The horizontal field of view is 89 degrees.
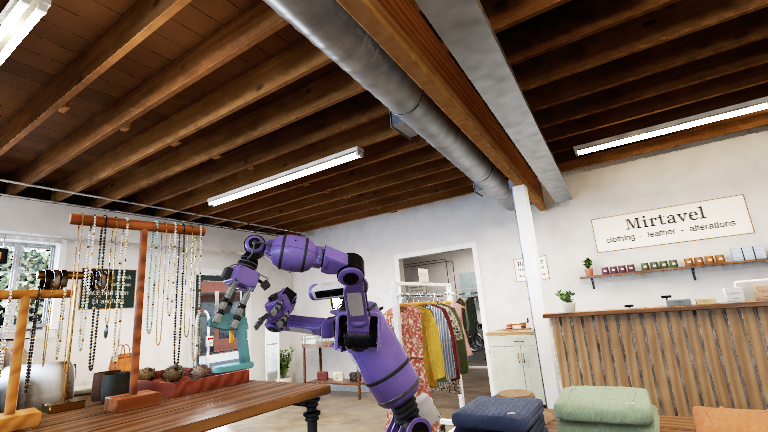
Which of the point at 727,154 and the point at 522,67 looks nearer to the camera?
the point at 522,67

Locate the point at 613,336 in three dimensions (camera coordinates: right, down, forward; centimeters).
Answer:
(162.4, 85.3, 278.1)

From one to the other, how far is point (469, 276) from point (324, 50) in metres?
8.36

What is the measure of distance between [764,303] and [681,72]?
1872 millimetres

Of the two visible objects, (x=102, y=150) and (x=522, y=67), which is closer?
(x=522, y=67)

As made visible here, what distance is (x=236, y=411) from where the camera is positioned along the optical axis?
0.98m

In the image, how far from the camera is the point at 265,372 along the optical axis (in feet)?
22.65

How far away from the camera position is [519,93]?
2458mm

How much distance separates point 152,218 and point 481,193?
15.041 feet

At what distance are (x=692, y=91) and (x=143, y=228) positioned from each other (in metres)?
4.24

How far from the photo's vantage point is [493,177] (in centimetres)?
419.7

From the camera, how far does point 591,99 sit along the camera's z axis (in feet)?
11.45

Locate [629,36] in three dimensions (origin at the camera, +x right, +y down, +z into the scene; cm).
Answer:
(166.1, -121.4, 265.9)

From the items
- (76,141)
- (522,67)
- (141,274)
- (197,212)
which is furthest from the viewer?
(197,212)

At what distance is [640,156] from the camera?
16.157 feet

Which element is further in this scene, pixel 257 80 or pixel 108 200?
pixel 108 200

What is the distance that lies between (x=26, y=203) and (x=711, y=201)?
25.545 feet

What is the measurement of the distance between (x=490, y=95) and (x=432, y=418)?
1853mm

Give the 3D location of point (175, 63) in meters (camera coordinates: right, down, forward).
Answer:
(-1.436, -1.050, 2.706)

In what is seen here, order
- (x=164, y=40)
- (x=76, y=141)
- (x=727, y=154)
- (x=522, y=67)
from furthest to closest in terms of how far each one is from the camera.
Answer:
(x=727, y=154), (x=76, y=141), (x=522, y=67), (x=164, y=40)

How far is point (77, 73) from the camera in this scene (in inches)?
100.96

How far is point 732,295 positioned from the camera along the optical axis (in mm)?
2436

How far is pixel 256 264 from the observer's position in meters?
1.28
